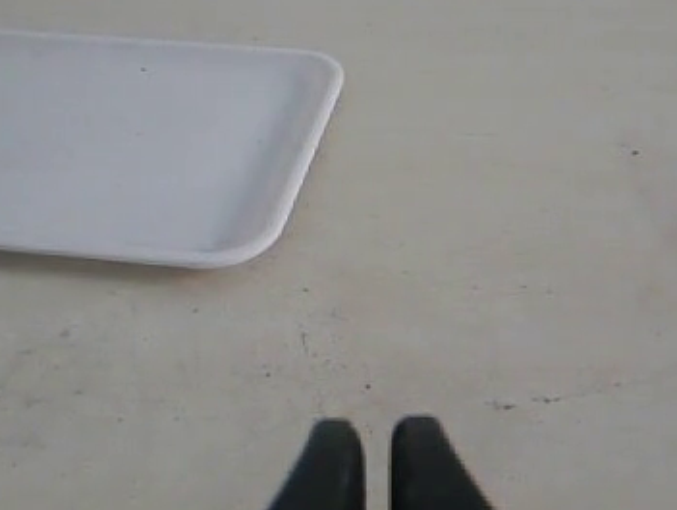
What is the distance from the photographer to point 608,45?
1.856ft

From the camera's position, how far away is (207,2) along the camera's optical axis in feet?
2.089

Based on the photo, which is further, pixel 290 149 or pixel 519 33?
pixel 519 33

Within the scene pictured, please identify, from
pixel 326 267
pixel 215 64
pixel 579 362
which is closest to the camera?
pixel 579 362

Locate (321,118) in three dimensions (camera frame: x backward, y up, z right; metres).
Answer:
(-0.502, 0.072, -0.009)

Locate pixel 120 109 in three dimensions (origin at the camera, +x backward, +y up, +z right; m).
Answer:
(-0.526, 0.080, -0.119)

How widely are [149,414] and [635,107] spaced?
1.017 feet

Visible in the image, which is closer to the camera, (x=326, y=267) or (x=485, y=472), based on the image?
(x=485, y=472)

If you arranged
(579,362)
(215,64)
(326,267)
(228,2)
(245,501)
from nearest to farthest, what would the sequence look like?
(245,501) < (579,362) < (326,267) < (215,64) < (228,2)

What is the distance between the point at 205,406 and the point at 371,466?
252 mm

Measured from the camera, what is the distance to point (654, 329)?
1.224 ft

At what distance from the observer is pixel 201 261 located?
40.9cm

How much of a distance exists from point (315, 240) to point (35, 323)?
122 millimetres

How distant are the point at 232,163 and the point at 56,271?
10.6 cm

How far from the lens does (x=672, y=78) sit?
0.531 m

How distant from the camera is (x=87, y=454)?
338mm

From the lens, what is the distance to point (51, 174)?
47.7cm

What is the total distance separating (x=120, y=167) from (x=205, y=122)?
55 millimetres

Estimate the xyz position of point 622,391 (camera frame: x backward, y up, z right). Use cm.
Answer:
(-34.9, -5.0, 10.5)

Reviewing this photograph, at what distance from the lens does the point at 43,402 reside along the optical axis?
1.178ft

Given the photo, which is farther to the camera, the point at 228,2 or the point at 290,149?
the point at 228,2

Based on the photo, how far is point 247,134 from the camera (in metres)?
0.501
